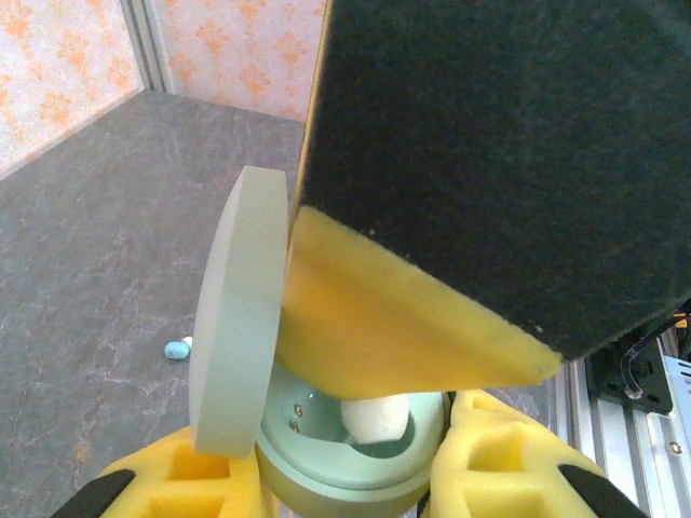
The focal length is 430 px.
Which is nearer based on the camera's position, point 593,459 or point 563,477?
point 563,477

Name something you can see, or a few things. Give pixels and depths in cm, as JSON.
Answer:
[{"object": "pale green charging case", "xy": [346, 474], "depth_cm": 7.4}, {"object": "whitish earbud", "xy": [376, 419], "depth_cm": 7.5}]

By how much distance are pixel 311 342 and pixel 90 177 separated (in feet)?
2.047

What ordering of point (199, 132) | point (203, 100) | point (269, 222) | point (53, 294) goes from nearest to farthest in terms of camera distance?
point (269, 222) → point (53, 294) → point (199, 132) → point (203, 100)

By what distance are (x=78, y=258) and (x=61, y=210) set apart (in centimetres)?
9.7

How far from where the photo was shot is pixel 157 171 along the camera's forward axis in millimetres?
592

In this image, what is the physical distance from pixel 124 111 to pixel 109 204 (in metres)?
0.252

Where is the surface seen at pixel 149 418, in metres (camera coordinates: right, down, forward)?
(-0.159, 0.132, 0.351)

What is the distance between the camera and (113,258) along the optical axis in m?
0.474

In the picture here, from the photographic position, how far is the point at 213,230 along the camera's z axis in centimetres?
51.5

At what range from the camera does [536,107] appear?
0.035 meters

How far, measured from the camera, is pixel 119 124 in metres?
0.675

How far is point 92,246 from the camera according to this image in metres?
0.484

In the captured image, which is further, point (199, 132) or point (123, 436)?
point (199, 132)

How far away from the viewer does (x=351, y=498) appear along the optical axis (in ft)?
0.239

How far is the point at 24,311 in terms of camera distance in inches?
16.42

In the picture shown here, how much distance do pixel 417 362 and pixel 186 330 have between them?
0.396m

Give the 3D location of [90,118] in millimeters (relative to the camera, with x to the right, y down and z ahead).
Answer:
(-404, -229, 680)
